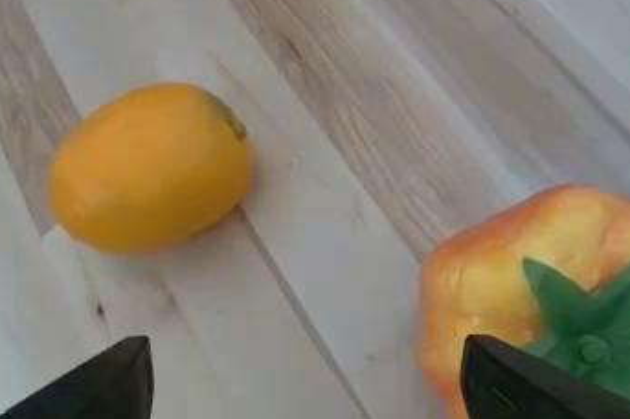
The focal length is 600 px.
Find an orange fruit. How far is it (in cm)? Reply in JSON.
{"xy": [155, 160], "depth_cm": 20.2}
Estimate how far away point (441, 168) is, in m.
0.213
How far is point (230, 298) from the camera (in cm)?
23.7
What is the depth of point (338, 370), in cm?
21.4
